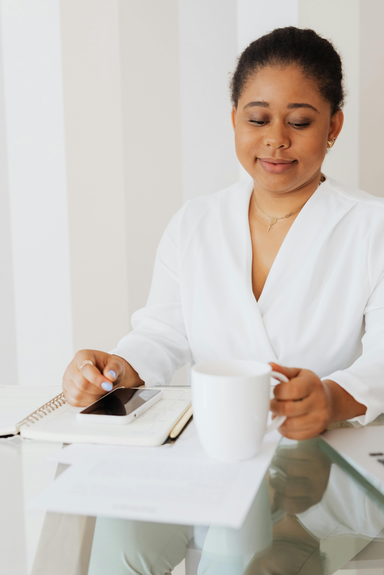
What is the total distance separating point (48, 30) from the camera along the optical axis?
5.98ft

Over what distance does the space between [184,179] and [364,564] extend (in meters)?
1.55

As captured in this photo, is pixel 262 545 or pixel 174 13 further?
pixel 174 13

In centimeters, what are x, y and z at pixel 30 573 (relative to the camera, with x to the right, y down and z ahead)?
(-17, 30, 50)

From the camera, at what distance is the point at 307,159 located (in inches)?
43.5

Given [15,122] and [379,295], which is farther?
[15,122]

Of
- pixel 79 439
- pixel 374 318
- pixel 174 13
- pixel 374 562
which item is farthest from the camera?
pixel 174 13

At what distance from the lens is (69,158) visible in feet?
6.17

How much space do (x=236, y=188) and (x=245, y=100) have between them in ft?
0.87

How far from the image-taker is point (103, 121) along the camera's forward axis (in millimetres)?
1846

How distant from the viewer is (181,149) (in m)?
1.83

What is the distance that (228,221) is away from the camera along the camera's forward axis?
49.8 inches

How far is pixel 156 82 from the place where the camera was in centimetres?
181

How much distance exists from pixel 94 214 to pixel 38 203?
240 mm

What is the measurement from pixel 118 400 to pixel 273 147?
0.66 m

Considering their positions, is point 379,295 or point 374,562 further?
point 379,295

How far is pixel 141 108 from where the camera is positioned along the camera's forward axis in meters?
1.82

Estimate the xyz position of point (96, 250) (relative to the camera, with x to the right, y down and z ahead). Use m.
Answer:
(-0.38, -0.15, 1.93)

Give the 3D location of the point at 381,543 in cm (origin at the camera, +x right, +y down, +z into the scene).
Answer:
(21, 28, 52)

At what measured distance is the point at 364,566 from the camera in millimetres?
490

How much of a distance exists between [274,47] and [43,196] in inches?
45.6

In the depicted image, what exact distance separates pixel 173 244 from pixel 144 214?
2.02 ft

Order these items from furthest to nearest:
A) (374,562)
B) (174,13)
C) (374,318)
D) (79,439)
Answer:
(174,13) → (374,318) → (79,439) → (374,562)
